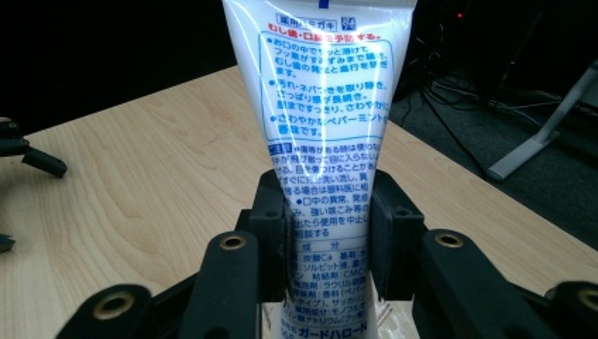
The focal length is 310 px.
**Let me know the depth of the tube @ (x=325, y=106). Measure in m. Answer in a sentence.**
The camera sees the tube @ (x=325, y=106) at a depth of 0.080 m.

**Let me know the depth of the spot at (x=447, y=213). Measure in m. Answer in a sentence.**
The camera sees the spot at (x=447, y=213) at a depth of 0.334 m.

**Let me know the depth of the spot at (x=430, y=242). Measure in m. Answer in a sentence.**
The camera sees the spot at (x=430, y=242) at a depth of 0.068 m.

